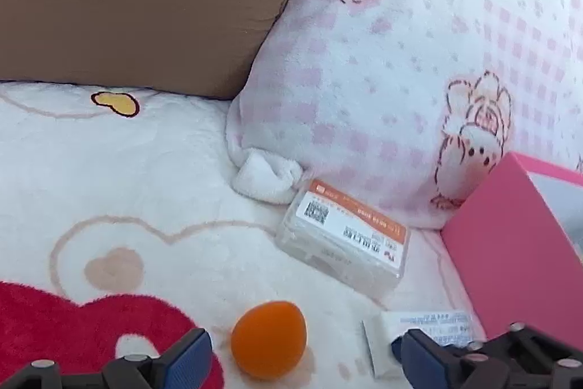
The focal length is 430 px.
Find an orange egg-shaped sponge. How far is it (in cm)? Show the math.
Pixel: (269, 339)
Endpoints: (233, 360), (306, 323)
Span in the image = sqrt((306 - 233)^2 + (360 - 323)^2) = 82 px
Physical span: about 4.4 cm
Distance = focal length * physical span / span in the image = 430 * 4.4 / 82 = 23.1 cm
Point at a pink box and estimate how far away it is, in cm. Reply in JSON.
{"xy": [529, 256], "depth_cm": 29.0}
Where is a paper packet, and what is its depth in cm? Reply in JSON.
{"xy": [388, 332], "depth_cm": 26.5}
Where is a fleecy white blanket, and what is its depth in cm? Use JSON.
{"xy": [15, 205], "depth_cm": 21.5}
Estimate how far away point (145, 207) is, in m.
0.260
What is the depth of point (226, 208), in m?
0.290
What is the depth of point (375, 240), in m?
0.291
